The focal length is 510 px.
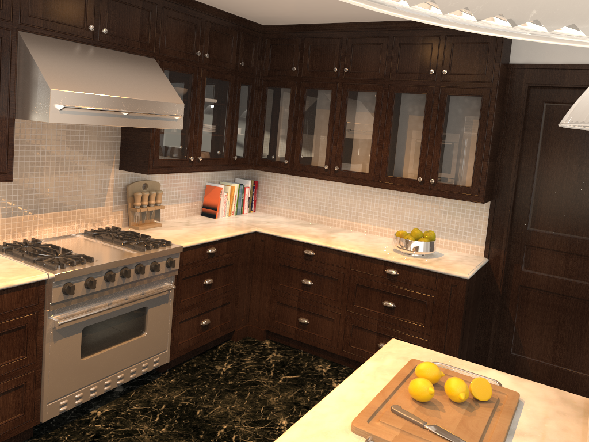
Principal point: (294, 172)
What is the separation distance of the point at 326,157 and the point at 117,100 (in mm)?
1808

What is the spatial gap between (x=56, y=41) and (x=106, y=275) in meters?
1.32

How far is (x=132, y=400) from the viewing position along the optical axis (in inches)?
123

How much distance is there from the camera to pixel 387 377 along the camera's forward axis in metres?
1.80

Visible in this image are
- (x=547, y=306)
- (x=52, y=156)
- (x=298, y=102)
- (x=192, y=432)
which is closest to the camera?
(x=192, y=432)

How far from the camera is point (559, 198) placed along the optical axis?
3600 millimetres

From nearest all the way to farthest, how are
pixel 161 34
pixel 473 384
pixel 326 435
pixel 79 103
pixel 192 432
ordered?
pixel 326 435
pixel 473 384
pixel 79 103
pixel 192 432
pixel 161 34

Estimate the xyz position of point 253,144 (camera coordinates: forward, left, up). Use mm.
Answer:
(4486, 363, 254)

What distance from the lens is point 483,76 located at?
346cm

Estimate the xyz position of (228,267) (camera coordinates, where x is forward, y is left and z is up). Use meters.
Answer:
(3.91, 0.51, -0.73)

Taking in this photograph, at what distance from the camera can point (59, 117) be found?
2.56m

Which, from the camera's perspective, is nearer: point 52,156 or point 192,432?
point 192,432

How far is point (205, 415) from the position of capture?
9.94ft

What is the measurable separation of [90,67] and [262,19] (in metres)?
1.70

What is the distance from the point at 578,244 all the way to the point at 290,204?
2325mm

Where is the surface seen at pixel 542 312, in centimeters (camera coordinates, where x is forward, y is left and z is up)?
(369, -180, -101)

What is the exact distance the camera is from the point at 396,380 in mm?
1734

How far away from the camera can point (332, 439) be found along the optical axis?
4.64ft

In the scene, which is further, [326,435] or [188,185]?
[188,185]

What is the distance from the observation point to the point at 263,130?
14.6 feet

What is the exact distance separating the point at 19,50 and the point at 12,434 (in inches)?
76.6

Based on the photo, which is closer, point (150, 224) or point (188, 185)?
point (150, 224)

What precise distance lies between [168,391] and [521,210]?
276cm
